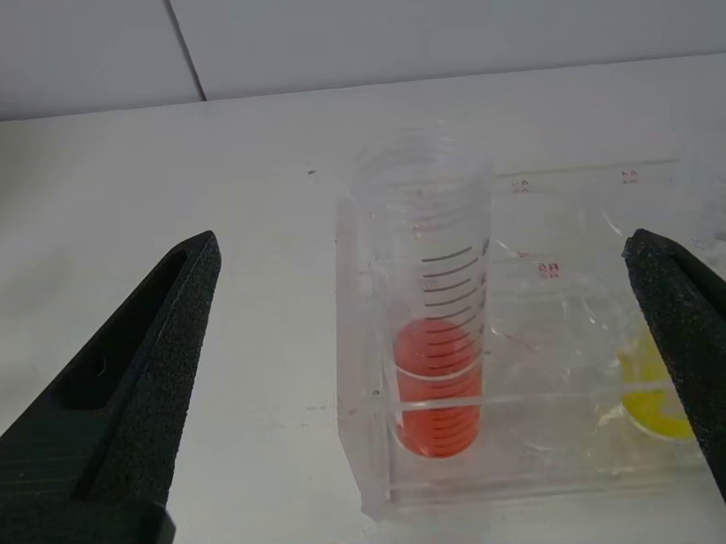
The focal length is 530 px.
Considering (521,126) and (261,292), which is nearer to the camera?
(261,292)

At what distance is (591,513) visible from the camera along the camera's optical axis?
0.180m

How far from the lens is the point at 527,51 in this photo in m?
0.334

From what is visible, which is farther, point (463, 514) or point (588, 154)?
point (588, 154)

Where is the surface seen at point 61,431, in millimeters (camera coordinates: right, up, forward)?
(-39, -21, 71)

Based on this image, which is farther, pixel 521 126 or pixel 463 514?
pixel 521 126

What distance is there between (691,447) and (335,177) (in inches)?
8.19

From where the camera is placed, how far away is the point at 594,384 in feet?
0.669

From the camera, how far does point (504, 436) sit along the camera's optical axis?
19.7cm

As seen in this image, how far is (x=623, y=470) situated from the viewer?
0.611 feet

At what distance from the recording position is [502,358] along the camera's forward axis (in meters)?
0.216

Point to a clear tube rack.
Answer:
[436,466]

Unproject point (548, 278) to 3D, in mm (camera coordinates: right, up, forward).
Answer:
(85, -3, 238)

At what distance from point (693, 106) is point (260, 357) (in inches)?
11.28

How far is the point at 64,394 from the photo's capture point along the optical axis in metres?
0.077

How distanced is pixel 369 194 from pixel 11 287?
18.5cm

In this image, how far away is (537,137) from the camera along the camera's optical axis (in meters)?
0.300

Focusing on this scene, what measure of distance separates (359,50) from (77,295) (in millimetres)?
215
